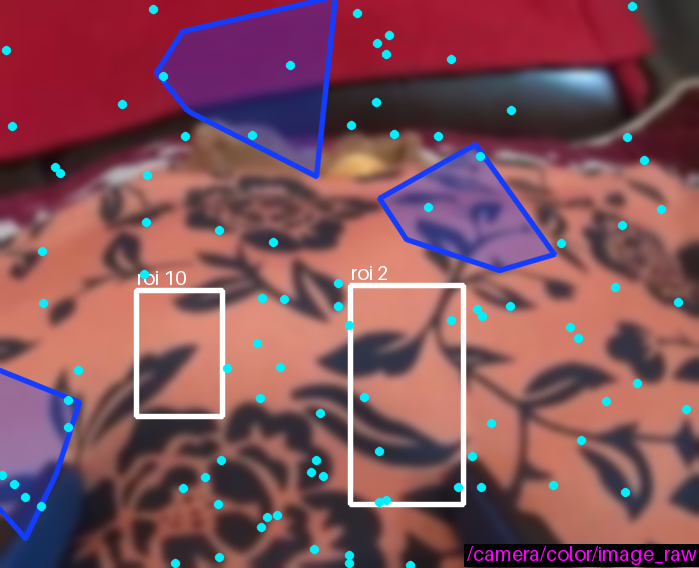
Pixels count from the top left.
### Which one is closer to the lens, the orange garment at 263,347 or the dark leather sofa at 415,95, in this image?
orange garment

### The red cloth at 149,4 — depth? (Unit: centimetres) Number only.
33.2

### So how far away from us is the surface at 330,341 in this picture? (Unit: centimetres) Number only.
11.4

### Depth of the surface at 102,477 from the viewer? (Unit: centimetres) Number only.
8.1

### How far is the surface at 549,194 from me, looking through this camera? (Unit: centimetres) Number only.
20.4

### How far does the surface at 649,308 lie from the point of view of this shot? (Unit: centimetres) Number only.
13.6

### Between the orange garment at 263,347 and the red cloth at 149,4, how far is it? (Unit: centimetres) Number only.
37.6

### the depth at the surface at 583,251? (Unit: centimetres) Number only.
16.2

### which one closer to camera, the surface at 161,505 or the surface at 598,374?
surface at 161,505

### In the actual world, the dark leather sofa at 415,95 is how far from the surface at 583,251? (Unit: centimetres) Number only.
26.7

